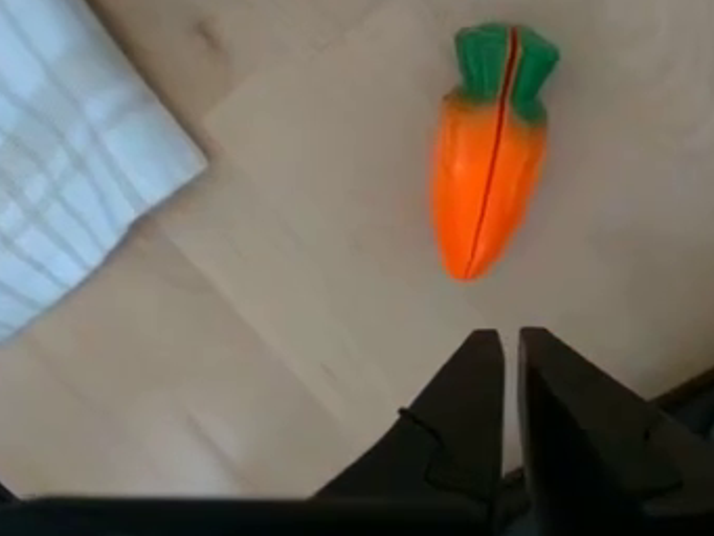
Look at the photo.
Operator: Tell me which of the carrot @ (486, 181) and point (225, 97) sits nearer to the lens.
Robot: the carrot @ (486, 181)
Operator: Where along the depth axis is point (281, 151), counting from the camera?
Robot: 257 mm
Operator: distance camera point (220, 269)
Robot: 285 mm
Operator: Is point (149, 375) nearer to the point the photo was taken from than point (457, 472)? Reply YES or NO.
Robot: NO
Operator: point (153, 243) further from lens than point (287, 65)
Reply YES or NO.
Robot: YES
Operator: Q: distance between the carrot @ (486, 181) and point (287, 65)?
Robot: 85 mm
